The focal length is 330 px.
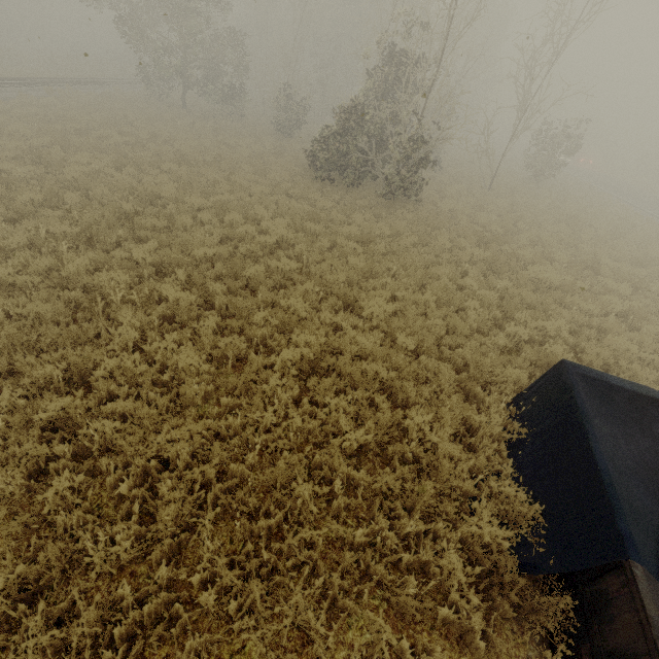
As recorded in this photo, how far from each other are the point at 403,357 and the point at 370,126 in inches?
567

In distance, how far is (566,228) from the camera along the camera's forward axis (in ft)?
53.2

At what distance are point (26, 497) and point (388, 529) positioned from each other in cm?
442

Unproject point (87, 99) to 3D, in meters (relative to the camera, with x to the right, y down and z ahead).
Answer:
(-17.41, -16.52, 23.66)

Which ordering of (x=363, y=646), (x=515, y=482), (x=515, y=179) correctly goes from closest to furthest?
1. (x=363, y=646)
2. (x=515, y=482)
3. (x=515, y=179)

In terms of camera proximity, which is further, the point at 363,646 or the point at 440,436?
the point at 440,436

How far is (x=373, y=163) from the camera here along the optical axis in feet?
51.8

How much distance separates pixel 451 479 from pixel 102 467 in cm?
461

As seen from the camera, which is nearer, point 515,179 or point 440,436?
point 440,436

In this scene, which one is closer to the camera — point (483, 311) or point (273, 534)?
point (273, 534)

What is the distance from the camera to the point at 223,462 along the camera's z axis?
4484mm

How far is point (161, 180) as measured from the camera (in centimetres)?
1224

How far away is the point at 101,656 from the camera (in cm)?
298

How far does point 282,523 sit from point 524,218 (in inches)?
699

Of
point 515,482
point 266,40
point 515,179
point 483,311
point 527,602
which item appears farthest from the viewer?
point 266,40

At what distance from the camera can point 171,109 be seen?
2547 centimetres

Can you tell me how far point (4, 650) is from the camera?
9.95 ft

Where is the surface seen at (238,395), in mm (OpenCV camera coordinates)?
(-1586, 1156, 5734)

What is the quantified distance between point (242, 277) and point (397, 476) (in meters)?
5.96

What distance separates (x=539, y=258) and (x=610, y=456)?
32.3ft

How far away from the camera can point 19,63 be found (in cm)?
3247
